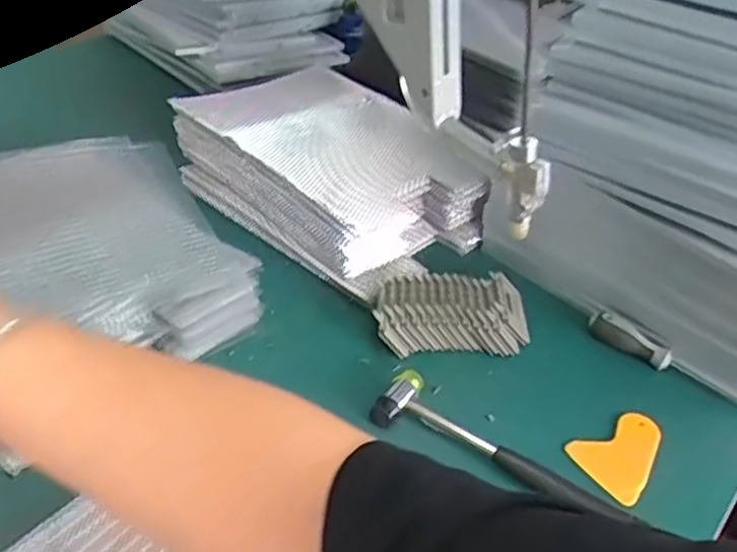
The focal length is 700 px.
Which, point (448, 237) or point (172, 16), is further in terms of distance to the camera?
point (172, 16)

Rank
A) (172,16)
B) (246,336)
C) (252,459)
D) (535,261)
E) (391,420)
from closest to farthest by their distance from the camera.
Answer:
(252,459)
(391,420)
(246,336)
(535,261)
(172,16)

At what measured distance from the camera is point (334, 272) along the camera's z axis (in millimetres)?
760

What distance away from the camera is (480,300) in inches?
28.51

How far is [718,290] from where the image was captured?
633 millimetres

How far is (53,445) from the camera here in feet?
1.087

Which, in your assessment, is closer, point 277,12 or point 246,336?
point 246,336

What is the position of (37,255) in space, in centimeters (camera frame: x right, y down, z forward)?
(-31.6, -2.0, 66.4)

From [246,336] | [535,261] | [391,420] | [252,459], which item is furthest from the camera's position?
[535,261]

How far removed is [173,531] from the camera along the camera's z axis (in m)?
0.327

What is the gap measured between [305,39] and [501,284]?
577mm

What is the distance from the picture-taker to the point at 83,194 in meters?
0.703

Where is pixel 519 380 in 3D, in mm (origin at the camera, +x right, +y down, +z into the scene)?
(150, 103, 692)

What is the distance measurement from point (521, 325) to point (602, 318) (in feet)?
0.295

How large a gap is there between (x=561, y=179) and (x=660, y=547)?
500 millimetres

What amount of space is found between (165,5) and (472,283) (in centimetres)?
66.4

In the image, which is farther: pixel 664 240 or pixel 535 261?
pixel 535 261

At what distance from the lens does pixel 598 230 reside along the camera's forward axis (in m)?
0.698

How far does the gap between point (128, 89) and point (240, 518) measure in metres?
0.947

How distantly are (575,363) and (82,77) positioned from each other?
0.864 meters

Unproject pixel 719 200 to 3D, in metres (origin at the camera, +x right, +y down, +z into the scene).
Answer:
(0.298, -0.064, 0.593)

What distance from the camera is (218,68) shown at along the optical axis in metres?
1.042

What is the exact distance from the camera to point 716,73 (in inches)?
21.63
